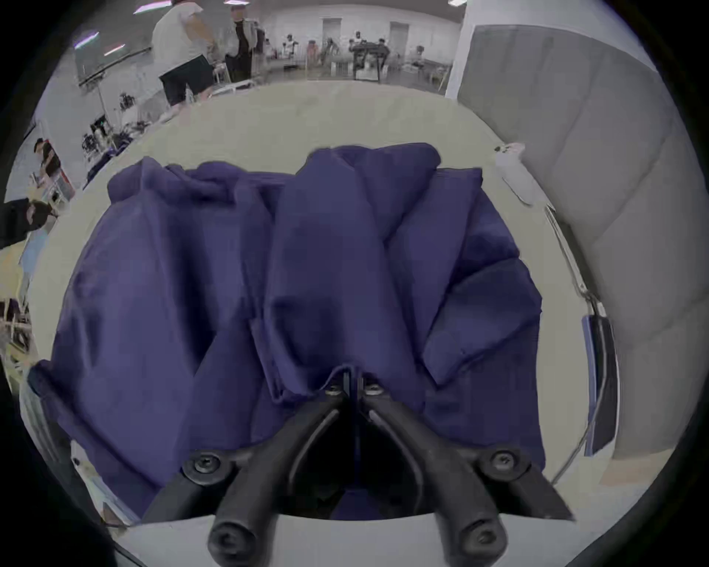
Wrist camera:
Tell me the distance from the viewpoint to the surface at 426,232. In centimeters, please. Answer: 11.7 centimeters.
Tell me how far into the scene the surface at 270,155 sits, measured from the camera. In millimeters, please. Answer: 214 millimeters.
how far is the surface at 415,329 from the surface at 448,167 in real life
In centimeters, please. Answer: 22.9 centimeters.
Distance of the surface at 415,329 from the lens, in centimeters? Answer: 10.9 centimeters.
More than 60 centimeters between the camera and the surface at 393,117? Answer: No.
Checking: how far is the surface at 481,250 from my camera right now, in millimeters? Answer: 123 millimeters.
